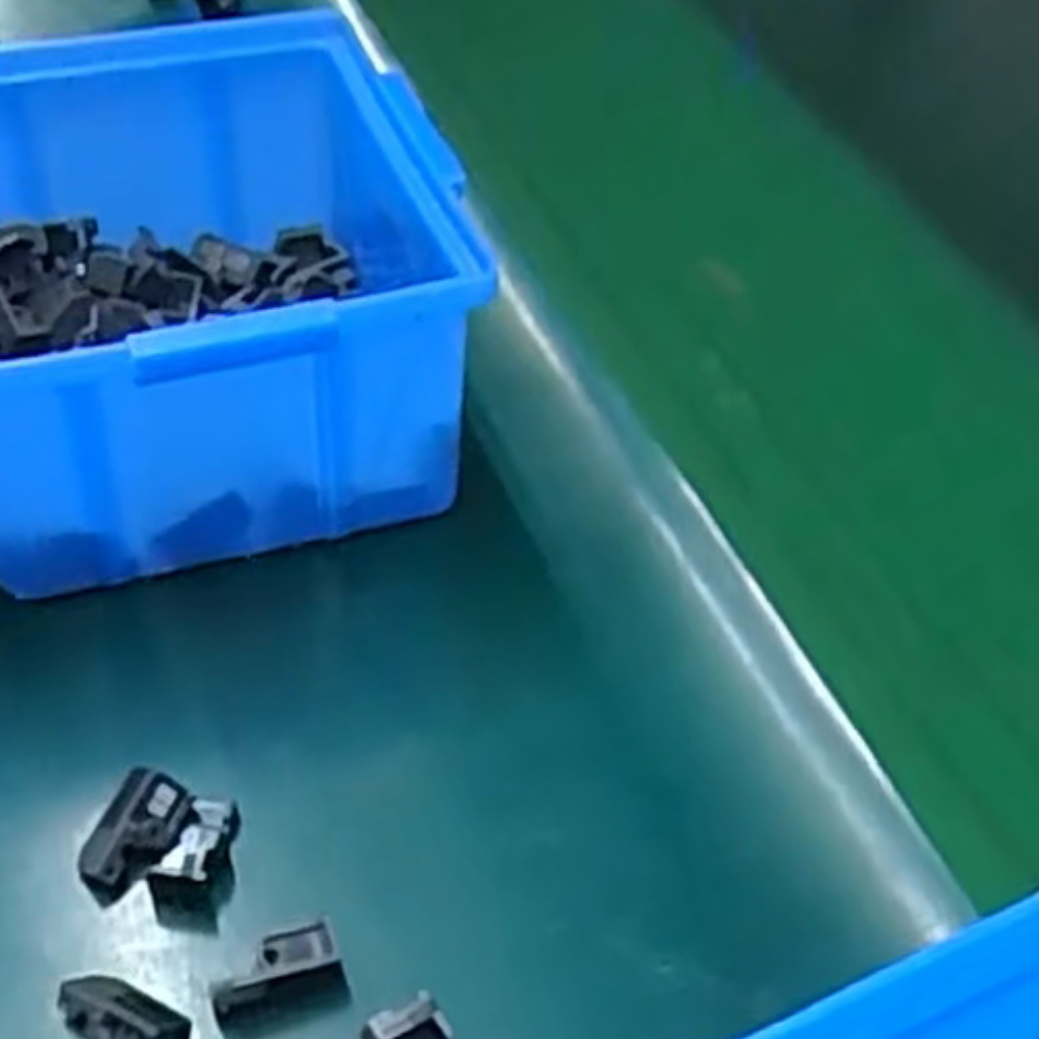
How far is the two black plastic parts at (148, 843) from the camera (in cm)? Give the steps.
Endpoints: (81, 846), (234, 845)
Real span ≈ 2.7 cm
Apparent span = √((234 - 81)² + (846 - 845)²) = 153 px
Focal length ≈ 1420 px
Distance from the camera = focal length × real span / apparent span = 1420 × 2.7 / 153 = 25.1 cm
